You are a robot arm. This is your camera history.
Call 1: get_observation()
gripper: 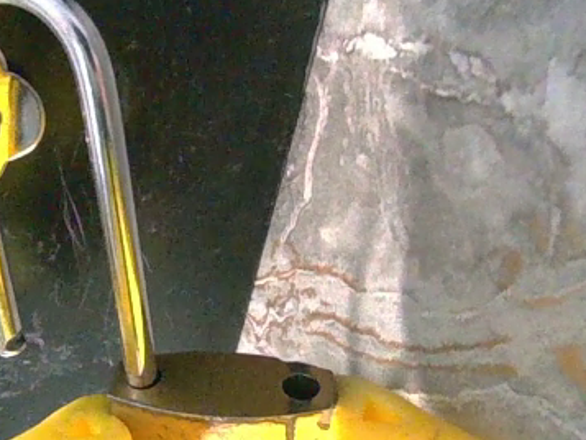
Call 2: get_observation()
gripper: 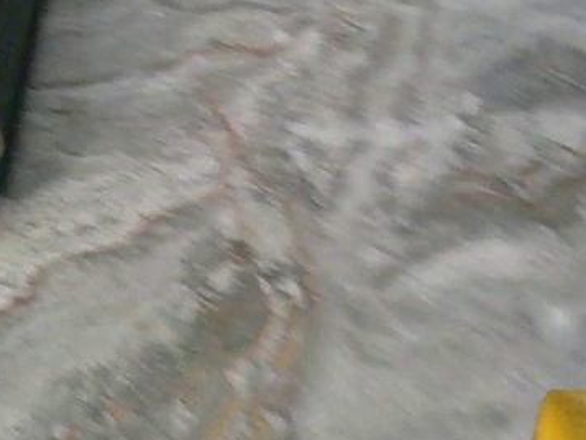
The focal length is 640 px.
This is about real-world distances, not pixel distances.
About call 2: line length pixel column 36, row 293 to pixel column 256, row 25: 0.112 m.
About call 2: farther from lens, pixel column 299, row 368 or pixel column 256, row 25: Pixel column 256, row 25.
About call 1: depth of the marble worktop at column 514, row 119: 0.077 m.
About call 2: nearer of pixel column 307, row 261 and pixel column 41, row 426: Pixel column 41, row 426.
